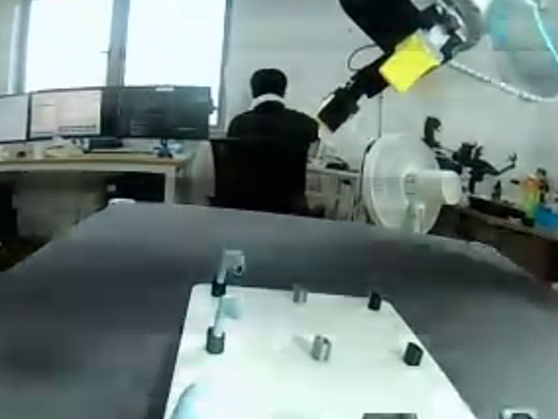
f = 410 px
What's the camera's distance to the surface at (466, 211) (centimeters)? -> Close to 161.1 centimeters.
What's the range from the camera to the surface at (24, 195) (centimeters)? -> 263.8 centimeters, roughly.
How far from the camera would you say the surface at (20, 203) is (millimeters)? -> I'd estimate 2643 millimeters.
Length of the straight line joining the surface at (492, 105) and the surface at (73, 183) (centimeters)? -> My estimate is 310.6 centimeters.
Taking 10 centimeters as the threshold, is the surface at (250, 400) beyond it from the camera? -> Yep
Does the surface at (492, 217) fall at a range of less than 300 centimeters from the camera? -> Yep
